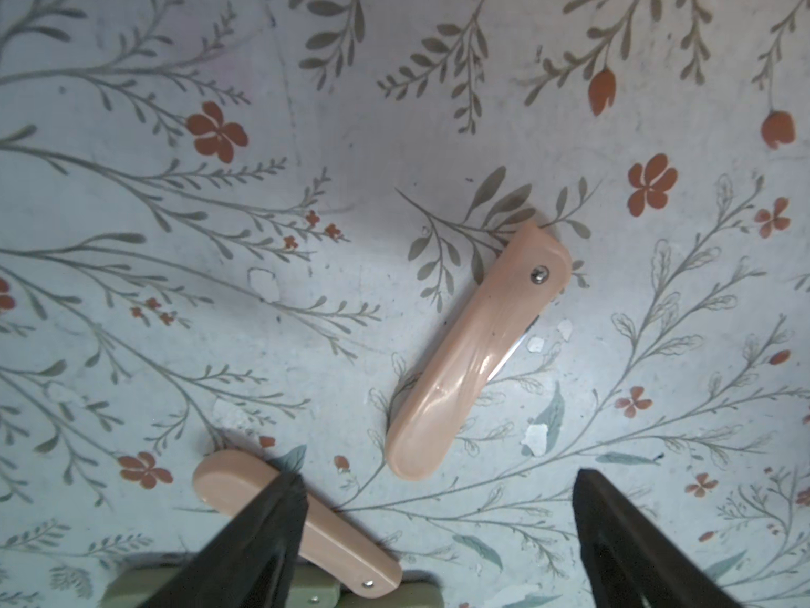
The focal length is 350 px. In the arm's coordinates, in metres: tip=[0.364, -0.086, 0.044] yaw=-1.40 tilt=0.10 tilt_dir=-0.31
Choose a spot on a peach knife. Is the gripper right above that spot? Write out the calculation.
Peach knife: at (475, 353)
Spot straight below the gripper: (444, 407)
Gap right in the image ≈ 0.011 m
Gap up in the image ≈ 0.018 m
Image right, in the arm's axes = (cos(yaw), sin(yaw)) = (cos(-1.40), sin(-1.40)) = (0.170, -0.985)
Image up, in the arm's axes = (-sin(yaw), cos(yaw)) = (0.985, 0.170)
Move = gap right · image right + gap up · image up = 0.011 · (0.170, -0.985) + 0.018 · (0.985, 0.170) = (0.020, -0.008) m
Goal = tip + move = (0.364, -0.086) + (0.020, -0.008) = (0.384, -0.094) m
Length of the move = √(0.020² + (-0.008)²) = 0.022 m
Lined up (within 0.02 m)? 0.022 ≥ 0.02, so no
